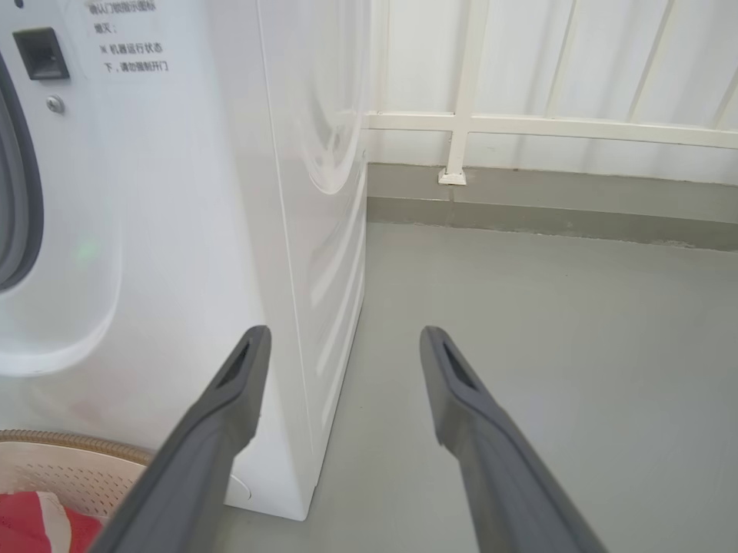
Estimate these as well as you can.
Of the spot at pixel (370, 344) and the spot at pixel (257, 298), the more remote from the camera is the spot at pixel (370, 344).
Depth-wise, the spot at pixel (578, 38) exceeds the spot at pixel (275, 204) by 75.8 centimeters.
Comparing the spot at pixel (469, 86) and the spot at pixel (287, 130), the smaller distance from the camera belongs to the spot at pixel (287, 130).
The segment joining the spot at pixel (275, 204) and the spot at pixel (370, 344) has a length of 48.5 centimeters.
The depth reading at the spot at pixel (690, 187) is 112.0 centimeters.
